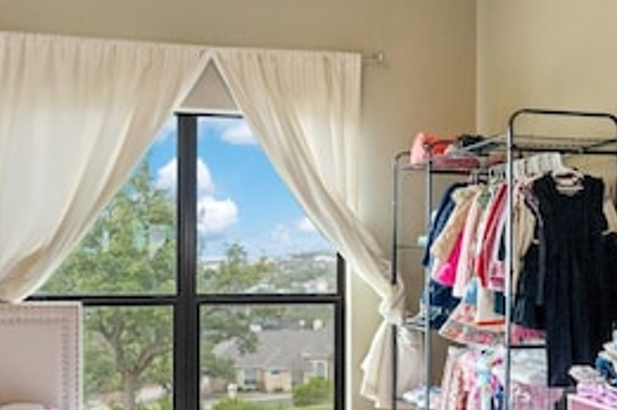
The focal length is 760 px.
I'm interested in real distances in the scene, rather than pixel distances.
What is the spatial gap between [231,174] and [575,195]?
182cm

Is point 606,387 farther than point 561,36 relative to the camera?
No

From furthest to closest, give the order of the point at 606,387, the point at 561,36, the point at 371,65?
1. the point at 371,65
2. the point at 561,36
3. the point at 606,387

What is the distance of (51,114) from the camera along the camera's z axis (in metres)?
3.67

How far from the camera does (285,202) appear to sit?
4081 mm

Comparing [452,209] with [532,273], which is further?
[452,209]

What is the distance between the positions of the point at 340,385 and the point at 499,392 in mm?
1174

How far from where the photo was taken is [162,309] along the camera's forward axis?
390cm

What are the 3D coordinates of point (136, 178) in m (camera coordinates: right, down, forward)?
(-0.89, -0.13, 3.90)

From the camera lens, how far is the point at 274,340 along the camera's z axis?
403 cm

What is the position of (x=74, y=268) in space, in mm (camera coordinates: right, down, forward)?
(-1189, 331, 3801)

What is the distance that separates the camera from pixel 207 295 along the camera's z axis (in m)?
3.94

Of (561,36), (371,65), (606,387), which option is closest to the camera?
(606,387)

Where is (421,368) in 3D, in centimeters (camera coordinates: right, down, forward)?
(57, 84, 385)

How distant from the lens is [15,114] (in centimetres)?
362

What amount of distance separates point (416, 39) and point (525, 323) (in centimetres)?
189

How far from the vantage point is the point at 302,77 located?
3939mm

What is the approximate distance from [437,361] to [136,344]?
62.8 inches

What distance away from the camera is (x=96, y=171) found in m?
3.66

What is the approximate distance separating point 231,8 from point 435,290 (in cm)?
176

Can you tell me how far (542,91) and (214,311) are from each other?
1950mm

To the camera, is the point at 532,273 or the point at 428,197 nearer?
the point at 532,273

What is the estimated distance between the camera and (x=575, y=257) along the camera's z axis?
2804 mm
